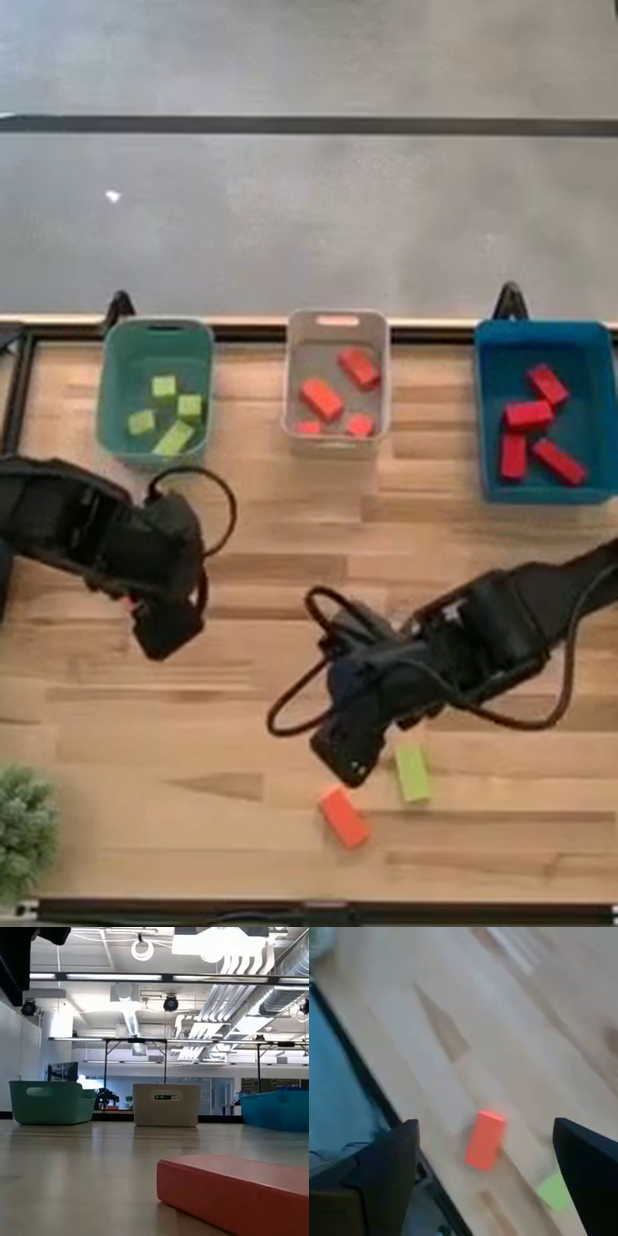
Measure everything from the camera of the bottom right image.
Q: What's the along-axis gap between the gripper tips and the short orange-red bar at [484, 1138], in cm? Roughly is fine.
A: about 17 centimetres
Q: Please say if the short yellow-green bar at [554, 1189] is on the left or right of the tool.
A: right
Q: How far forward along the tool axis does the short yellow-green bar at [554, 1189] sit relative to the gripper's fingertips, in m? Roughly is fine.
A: about 0.12 metres
